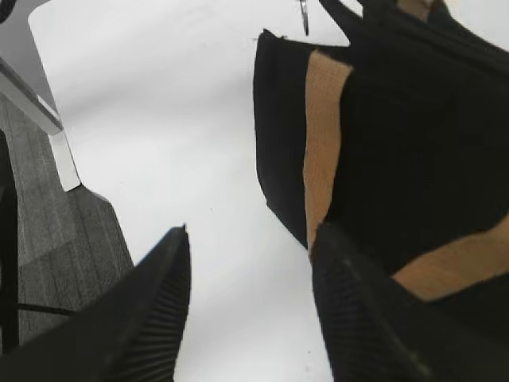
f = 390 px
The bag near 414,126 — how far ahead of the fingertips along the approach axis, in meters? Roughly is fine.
I'd say 0.11 m.
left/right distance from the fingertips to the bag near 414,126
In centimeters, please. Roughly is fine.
Looks like 9 cm to the right.
